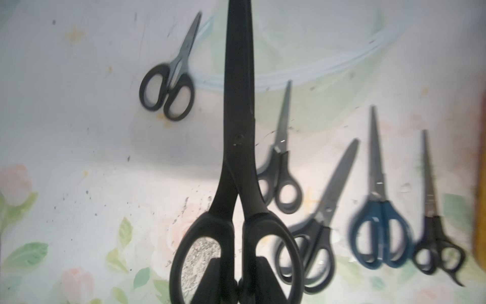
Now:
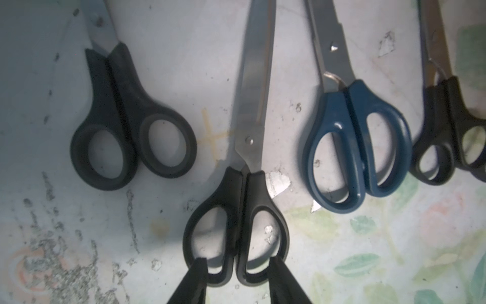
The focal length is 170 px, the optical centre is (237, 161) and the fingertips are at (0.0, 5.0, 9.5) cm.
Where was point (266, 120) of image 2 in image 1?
[339, 203]
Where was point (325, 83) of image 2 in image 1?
[371, 196]
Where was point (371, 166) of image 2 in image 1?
[389, 247]
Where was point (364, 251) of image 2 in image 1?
[376, 302]
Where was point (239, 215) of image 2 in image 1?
[311, 246]
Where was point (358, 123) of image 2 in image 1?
[385, 221]
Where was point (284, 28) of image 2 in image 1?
[357, 165]
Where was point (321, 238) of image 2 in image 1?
[350, 281]
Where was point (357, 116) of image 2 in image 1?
[385, 218]
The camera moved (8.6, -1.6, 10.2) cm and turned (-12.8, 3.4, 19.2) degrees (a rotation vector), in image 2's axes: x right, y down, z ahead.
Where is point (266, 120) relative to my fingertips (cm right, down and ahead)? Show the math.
In image 1: (339, 203)
Lens distortion: small
Corrected for the turn = (339, 203) rotated by (12.8, -3.4, -19.2) degrees = (327, 132)
Shift in x = 327 - 266 = 61 px
Pixels from centre = 327 - 237 = 90 px
Depth = (focal length * move right - pixels from centre * move ahead) / shift = (170 * 8.6 - 90 * 10.2) / 61 = (1462 - 918) / 61 = 544 / 61 = 8.9 cm
Right of the camera = (x - centre x) * depth / focal length = (266 - 237) * 8.9 / 170 = 1.5 cm
Down from the camera = (y - centre y) * depth / focal length = (120 - 161) * 8.9 / 170 = -2.1 cm
From the fingertips = (right, down, depth) - fingertips = (1.5, -2.1, 8.9) - (0.0, 5.0, 9.5) = (1.5, -7.1, -0.6) cm
If I closed now, would that point be between the fingertips? no
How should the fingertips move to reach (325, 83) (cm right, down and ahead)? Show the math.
In image 1: (371, 196)
Lens distortion: small, but non-square pixels can throw off triangulation
Depth by eye ~ 9.7 cm
Right of the camera ~ 5.0 cm
Down from the camera ~ -4.1 cm
From the fingertips = (right, down, depth) - fingertips = (5.0, -4.1, 9.7) - (0.0, 5.0, 9.5) = (5.0, -9.1, 0.2) cm
If I closed now, would that point be between the fingertips? no
